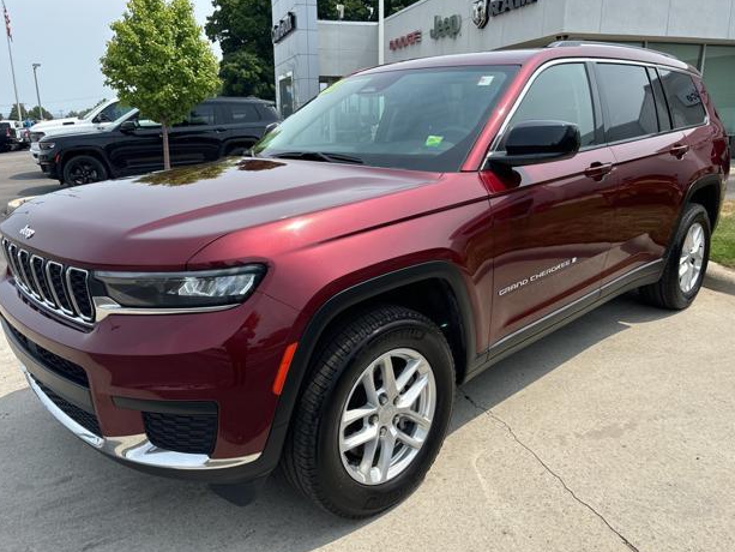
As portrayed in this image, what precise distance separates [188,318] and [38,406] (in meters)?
2.06

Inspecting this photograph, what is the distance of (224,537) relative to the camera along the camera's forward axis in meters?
2.32

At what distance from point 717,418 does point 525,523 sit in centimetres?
146

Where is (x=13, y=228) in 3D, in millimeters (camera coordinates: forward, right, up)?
(2527, -1499, 201)

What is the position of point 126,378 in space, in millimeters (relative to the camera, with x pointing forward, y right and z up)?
(1873, -758, -322)

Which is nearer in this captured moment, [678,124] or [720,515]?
[720,515]

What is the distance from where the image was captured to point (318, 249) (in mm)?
2003

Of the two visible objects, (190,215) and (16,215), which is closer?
(190,215)

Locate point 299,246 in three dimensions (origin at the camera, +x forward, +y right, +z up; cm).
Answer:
(197, -23, 10)

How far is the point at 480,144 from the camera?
2.70 metres

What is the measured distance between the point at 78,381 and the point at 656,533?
87.5 inches

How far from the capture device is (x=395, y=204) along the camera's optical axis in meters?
2.28

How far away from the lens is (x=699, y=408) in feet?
10.6

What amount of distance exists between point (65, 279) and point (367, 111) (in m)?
1.84

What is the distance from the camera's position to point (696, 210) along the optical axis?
14.4 feet

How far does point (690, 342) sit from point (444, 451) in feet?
7.37

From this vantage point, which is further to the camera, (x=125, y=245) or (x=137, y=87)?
(x=137, y=87)

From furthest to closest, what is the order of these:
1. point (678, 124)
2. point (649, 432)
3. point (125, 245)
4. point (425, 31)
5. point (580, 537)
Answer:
1. point (425, 31)
2. point (678, 124)
3. point (649, 432)
4. point (580, 537)
5. point (125, 245)

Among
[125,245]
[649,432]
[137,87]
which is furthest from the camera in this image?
[137,87]

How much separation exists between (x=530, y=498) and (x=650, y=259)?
2.20 metres

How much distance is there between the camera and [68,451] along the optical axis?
2.90 m

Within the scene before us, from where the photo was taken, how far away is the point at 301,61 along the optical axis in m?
23.3

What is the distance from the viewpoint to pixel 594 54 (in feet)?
11.6
